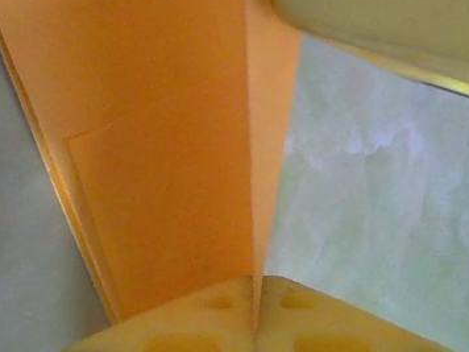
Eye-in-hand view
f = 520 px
Could you tell me the side and height adjustment to line the gripper up with the paper at (146, 57)?
(A) left: 1.9 centimetres; down: 3.7 centimetres
(B) left: 1.9 centimetres; up: 3.7 centimetres
(B) left: 1.9 centimetres; up: 3.7 centimetres
How far past the fingertips, in the pointing direction, is the paper at (146, 57)?
(A) 2.6 centimetres
(B) 5.3 centimetres
(C) 1.3 centimetres
(C) 1.3 centimetres
